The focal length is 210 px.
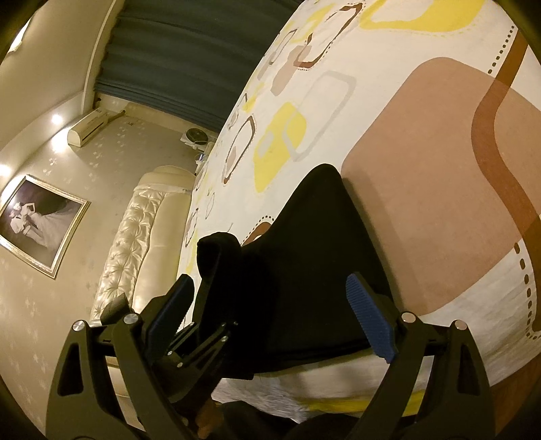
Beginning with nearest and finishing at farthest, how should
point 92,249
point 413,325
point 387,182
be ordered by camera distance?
point 413,325 < point 387,182 < point 92,249

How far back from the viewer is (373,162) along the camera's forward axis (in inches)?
7.31

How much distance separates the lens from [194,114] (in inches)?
110.11

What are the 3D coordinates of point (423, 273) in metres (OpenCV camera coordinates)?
(0.106, 0.039, 0.114)

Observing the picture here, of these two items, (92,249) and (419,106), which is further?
(92,249)

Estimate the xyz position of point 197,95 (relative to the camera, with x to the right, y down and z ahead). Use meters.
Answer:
(-1.073, -1.793, 2.570)

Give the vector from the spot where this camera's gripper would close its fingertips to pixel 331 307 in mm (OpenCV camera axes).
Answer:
(49, 38, 29)

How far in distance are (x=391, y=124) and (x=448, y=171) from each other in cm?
8.5

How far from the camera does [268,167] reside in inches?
16.73

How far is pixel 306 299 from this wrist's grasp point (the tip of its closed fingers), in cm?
7.4

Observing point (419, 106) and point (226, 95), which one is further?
point (226, 95)

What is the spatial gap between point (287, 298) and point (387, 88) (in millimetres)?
261

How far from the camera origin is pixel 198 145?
8.690 feet

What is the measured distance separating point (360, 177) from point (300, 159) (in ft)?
0.45

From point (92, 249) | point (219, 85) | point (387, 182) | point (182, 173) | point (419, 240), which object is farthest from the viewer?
point (219, 85)

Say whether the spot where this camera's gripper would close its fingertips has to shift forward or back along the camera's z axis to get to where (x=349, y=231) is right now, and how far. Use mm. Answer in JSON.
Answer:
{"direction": "forward", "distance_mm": 40}

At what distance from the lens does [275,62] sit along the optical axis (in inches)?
29.84

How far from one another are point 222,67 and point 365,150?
2971 millimetres

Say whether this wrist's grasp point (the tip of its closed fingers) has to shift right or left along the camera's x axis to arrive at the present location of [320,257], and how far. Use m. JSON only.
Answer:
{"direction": "right", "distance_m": 0.044}

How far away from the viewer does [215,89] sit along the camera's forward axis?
252.6cm

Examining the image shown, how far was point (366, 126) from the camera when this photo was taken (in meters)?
0.20

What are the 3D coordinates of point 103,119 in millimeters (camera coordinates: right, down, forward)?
(-2518, -1478, 2140)

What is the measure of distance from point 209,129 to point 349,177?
328.0cm

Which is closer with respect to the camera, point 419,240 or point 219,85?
point 419,240

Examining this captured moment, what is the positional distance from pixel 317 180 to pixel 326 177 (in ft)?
0.04

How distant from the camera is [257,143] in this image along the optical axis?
0.55 metres

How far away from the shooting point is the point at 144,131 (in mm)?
2615
